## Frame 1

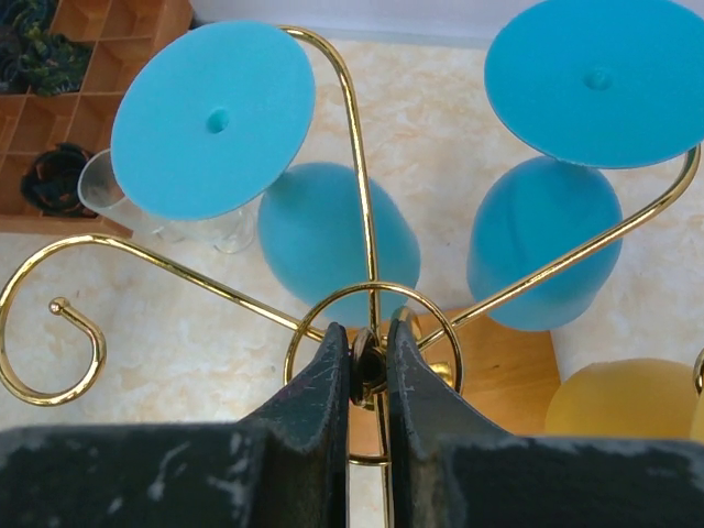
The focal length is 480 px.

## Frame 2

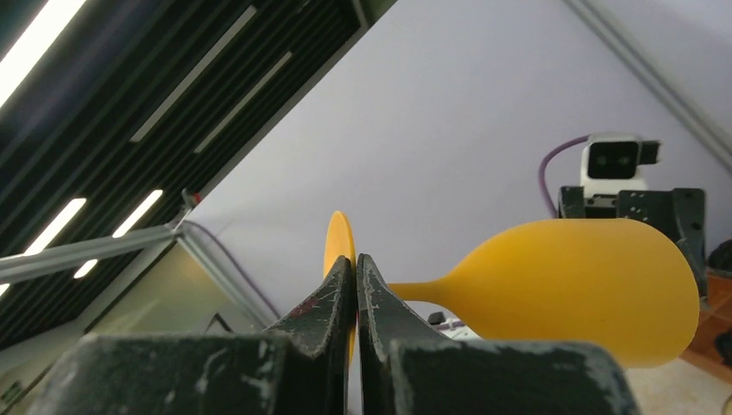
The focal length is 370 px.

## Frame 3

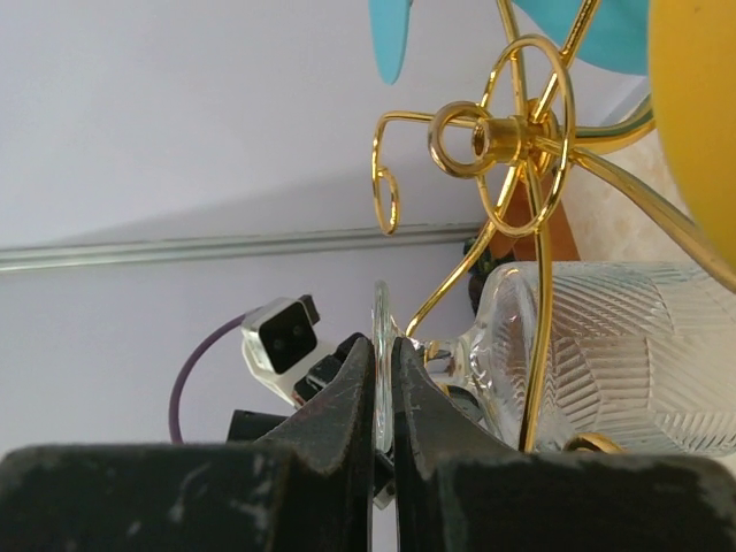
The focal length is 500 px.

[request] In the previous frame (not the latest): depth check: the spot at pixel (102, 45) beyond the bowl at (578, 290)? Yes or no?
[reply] Yes.
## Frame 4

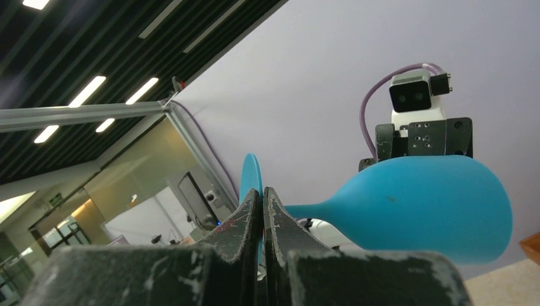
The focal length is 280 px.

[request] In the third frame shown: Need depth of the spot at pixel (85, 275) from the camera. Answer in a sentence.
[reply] The distance between the lens and the spot at pixel (85, 275) is 86.2 cm.
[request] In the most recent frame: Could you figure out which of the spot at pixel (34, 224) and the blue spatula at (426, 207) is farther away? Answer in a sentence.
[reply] Comparing the spot at pixel (34, 224) with the blue spatula at (426, 207), the object at greater depth is the spot at pixel (34, 224).
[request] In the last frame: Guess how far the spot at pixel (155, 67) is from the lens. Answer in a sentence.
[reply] The photo places the spot at pixel (155, 67) at a depth of 298.5 cm.
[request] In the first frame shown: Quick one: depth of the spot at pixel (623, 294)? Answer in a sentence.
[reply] The spot at pixel (623, 294) is at a depth of 42.9 cm.
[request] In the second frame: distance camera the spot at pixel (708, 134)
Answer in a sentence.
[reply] Looking through the camera, the spot at pixel (708, 134) is about 74.4 cm away.
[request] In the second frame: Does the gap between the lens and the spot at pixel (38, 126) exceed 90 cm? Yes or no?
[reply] Yes.
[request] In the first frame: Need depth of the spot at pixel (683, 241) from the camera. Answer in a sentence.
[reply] The estimated depth of the spot at pixel (683, 241) from the camera is 42.8 cm.
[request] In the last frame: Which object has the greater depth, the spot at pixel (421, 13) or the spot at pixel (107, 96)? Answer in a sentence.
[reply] Of the spot at pixel (421, 13) and the spot at pixel (107, 96), the one sitting further away is the spot at pixel (107, 96).
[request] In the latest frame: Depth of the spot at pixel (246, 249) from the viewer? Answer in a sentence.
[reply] The estimated depth of the spot at pixel (246, 249) from the camera is 7.2 cm.
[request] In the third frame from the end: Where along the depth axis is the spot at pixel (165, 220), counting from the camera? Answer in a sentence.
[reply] From the lens, the spot at pixel (165, 220) is about 365.2 cm away.
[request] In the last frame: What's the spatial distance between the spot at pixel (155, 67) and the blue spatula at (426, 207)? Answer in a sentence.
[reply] A string stretched from the spot at pixel (155, 67) to the blue spatula at (426, 207) would measure 328.0 cm.
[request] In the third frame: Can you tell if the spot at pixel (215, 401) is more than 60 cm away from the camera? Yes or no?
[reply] Yes.
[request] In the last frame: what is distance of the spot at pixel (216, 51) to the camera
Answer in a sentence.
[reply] From where the picture was taken, the spot at pixel (216, 51) is about 360.5 cm away.
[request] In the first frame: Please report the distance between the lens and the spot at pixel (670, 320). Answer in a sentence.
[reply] The distance from the camera to the spot at pixel (670, 320) comes out to 41.2 cm.
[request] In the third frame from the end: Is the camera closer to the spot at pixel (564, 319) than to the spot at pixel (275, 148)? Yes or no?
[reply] Yes.
